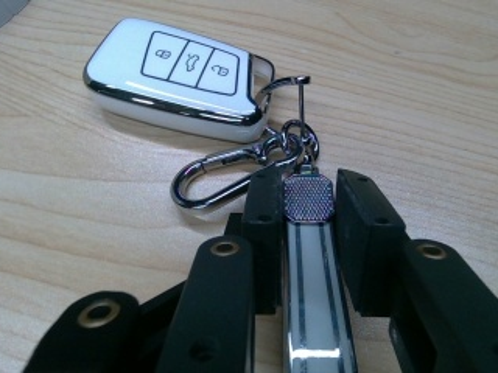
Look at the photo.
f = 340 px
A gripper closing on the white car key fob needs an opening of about 1.4 inches.
